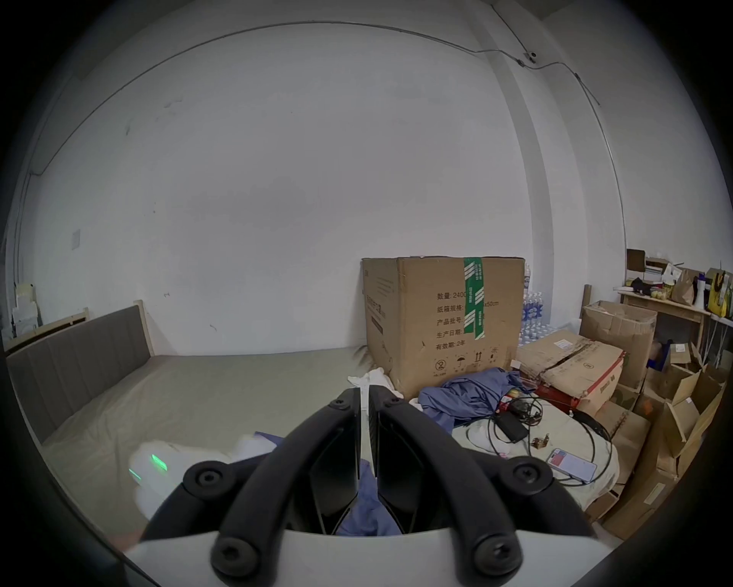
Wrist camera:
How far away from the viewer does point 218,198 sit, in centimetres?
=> Roughly 98.4 centimetres
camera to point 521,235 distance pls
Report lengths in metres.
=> Roughly 1.435 metres
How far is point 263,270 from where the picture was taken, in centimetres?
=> Roughly 110.4 centimetres
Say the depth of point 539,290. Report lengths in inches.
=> Roughly 58.0 inches
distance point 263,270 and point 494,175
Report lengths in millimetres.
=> Roughly 1732 millimetres
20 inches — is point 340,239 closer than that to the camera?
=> Nope
